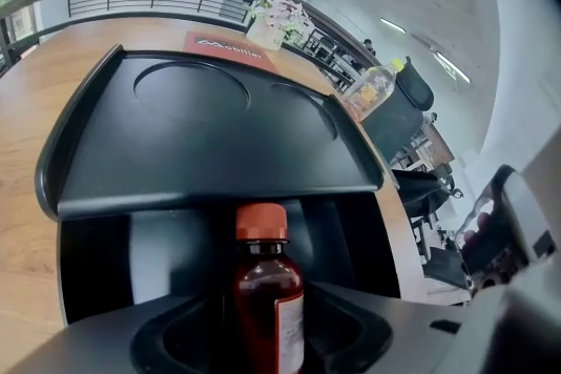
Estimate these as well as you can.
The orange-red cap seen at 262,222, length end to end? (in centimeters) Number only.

2.7

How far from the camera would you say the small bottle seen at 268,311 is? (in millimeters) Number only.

67

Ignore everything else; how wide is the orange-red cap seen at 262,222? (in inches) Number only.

0.7

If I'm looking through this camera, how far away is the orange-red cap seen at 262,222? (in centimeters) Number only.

7.8

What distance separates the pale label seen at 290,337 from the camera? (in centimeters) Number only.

6.6

